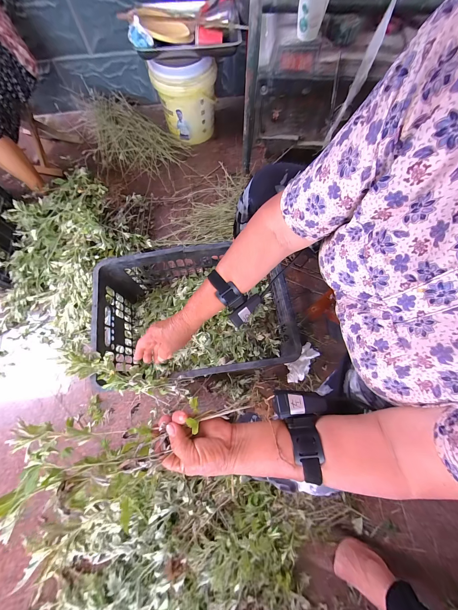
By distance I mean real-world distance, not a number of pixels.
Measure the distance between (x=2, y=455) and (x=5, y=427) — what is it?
8.1 cm

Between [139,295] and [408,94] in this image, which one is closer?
[408,94]

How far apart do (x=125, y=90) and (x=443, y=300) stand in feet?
5.692

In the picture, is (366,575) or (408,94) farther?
(366,575)

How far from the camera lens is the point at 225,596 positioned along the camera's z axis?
1.773 ft

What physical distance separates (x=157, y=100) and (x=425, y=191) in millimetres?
1628

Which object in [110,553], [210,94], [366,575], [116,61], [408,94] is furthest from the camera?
[116,61]

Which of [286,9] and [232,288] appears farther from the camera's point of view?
[286,9]

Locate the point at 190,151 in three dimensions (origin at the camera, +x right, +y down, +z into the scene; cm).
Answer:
(-19.2, -76.3, 110.5)

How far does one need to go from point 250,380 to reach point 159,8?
151.2 cm

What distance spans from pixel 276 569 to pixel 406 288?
2.477ft

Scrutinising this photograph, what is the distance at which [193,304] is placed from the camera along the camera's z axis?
14.98 inches

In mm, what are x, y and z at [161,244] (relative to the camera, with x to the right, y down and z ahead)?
(-275, -247, 910)

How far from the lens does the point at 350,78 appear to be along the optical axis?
0.621 meters

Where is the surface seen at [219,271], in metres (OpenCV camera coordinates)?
(-0.015, -0.056, 0.374)

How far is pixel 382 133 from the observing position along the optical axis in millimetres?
191

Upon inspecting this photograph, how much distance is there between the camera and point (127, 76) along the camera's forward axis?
117.2 cm

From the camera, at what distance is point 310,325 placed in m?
0.810

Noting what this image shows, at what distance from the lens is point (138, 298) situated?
2.685 ft

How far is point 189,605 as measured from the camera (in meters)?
0.550

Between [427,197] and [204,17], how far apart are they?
47.84 inches

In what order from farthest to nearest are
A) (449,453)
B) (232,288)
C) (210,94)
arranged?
1. (210,94)
2. (232,288)
3. (449,453)

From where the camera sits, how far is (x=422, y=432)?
0.768ft
